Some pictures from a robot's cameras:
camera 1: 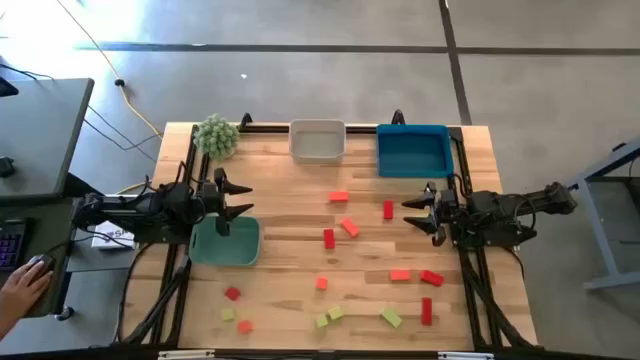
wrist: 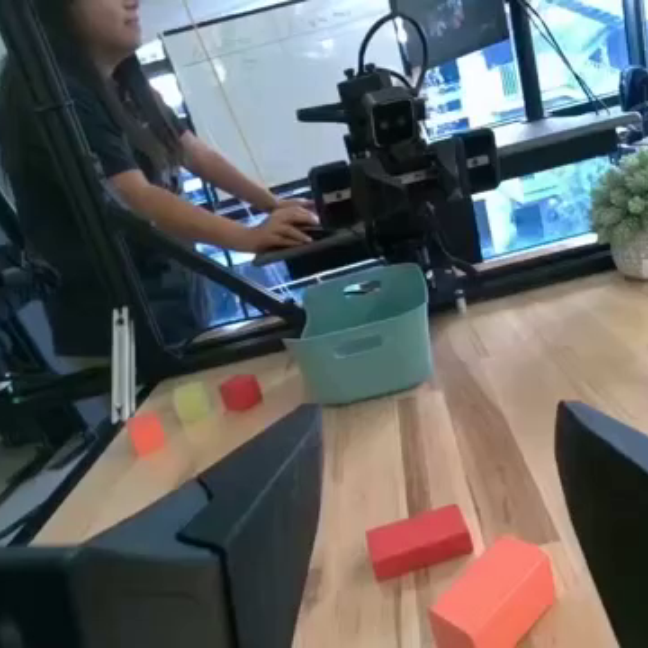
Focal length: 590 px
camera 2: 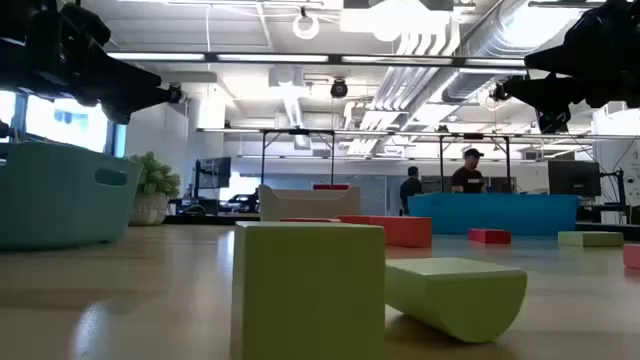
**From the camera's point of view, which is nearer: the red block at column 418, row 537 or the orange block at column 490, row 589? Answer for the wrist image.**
The orange block.

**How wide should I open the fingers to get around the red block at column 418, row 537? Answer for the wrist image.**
2.9 centimetres.

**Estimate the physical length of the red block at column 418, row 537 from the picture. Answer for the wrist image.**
6.1 centimetres.

